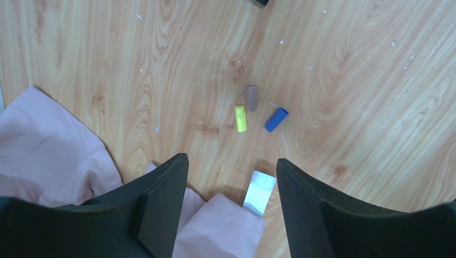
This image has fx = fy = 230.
Operator: What's the along-axis gap between the gripper tips and the brown cap at column 252, row 88?
Robot: 12.4 cm
Operator: How far ahead along the tool axis is the cloth at column 59, row 170 from the TCP?
Robot: 12.1 cm
Operator: How much more forward travel do the fingers need to be level with the yellow cap at column 240, row 108?
Robot: 11.5 cm
Operator: Could you tell me how far to the left or right the cloth at column 59, row 170 is from the fingers?
Robot: 30.9 cm to the left
